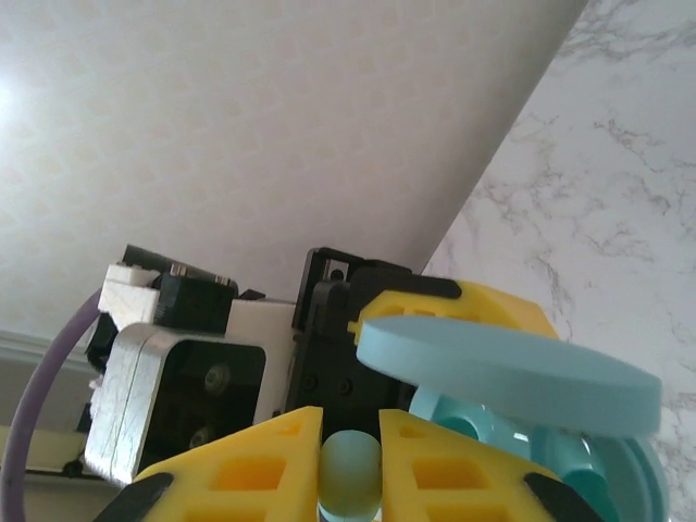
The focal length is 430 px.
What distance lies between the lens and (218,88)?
0.56 metres

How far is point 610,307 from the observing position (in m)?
0.43

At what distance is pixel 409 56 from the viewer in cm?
62.1

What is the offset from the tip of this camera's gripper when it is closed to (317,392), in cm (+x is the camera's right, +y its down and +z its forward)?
(-1.2, 1.1, 6.2)

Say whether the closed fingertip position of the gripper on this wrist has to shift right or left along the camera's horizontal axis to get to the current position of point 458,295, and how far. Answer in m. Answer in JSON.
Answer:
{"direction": "right", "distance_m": 0.031}

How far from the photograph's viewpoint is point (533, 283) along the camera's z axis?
0.52m

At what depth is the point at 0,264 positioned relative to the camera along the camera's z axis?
607 millimetres

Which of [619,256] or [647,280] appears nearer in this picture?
[647,280]

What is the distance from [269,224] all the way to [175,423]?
58.6 centimetres

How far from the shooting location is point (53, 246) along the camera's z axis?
612 mm

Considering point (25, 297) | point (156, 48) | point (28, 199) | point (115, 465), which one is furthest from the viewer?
point (25, 297)

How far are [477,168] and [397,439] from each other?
72.6 cm

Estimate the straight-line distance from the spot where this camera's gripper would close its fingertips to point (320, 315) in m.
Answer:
0.06

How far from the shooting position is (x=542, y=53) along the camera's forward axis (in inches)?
26.51

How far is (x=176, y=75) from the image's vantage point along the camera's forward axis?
54.4 centimetres

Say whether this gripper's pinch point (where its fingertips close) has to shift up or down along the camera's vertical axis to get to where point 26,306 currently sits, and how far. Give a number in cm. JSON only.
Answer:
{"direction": "down", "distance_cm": 2.8}

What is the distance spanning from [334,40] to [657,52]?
0.38 m

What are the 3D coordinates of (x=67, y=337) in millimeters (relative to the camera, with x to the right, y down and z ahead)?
(-103, 27, 156)

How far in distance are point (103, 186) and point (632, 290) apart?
25.63 inches

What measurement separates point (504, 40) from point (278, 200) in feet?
1.39

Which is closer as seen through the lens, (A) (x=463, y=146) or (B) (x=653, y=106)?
(B) (x=653, y=106)

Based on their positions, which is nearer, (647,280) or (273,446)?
(273,446)

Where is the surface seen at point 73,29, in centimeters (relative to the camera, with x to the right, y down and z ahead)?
(-31.9, -27.2, 49.4)

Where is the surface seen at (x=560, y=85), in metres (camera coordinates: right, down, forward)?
(0.291, -0.246, 0.584)

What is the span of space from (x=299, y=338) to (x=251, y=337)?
18 millimetres

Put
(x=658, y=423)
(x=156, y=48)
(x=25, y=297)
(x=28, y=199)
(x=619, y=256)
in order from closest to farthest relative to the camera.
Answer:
(x=658, y=423), (x=619, y=256), (x=156, y=48), (x=28, y=199), (x=25, y=297)

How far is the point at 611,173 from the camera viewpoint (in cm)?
47.3
